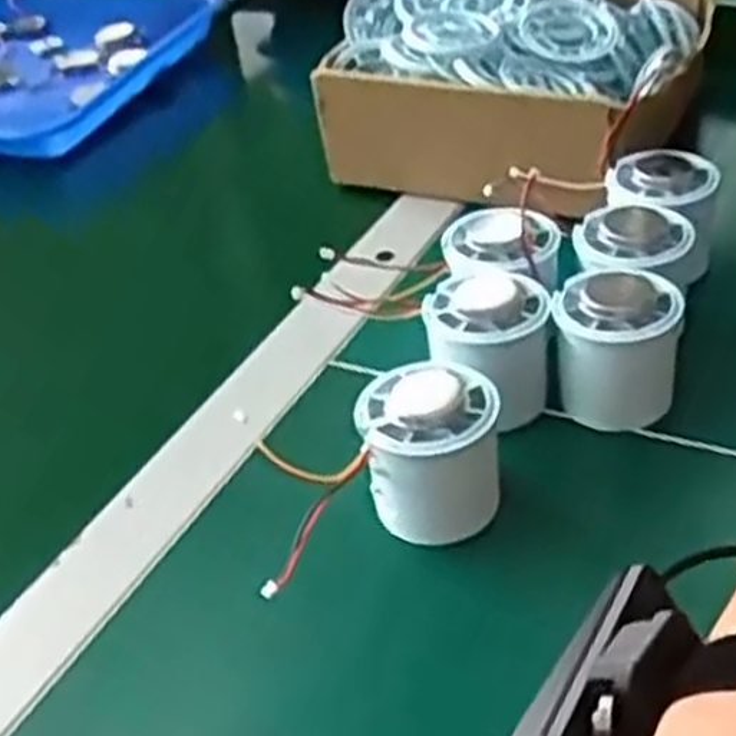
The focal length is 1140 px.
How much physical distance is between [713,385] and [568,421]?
2.77 inches

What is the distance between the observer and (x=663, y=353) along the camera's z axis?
19.45 inches

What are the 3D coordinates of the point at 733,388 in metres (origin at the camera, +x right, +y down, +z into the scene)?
(0.168, 0.009, 0.510)

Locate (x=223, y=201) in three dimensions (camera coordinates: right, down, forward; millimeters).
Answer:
(-123, -142, 995)

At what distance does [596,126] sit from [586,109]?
0.42 inches

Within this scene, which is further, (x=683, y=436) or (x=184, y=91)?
(x=184, y=91)

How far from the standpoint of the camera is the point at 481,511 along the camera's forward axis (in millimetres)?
450

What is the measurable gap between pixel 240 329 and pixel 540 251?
52.9cm

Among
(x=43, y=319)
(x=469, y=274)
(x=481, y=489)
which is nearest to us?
(x=481, y=489)

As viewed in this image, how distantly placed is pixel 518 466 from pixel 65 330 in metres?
0.575

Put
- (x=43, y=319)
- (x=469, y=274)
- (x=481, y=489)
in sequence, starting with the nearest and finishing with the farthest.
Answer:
1. (x=481, y=489)
2. (x=469, y=274)
3. (x=43, y=319)

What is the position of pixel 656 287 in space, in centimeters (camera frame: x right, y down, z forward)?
(12.5, -3.5, 48.8)

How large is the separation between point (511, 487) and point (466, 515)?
0.027 meters

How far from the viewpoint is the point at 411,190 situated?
69.2 cm

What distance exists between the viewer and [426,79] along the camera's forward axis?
0.639m

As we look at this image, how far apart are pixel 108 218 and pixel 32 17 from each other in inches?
6.65

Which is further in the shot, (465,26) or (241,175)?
(241,175)

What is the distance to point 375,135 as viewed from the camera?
2.216 feet

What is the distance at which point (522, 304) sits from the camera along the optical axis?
494 millimetres

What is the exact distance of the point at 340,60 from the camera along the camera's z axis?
27.13 inches

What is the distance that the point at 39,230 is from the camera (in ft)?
2.997

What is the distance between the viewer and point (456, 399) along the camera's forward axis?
440mm

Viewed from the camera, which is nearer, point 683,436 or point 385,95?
point 683,436
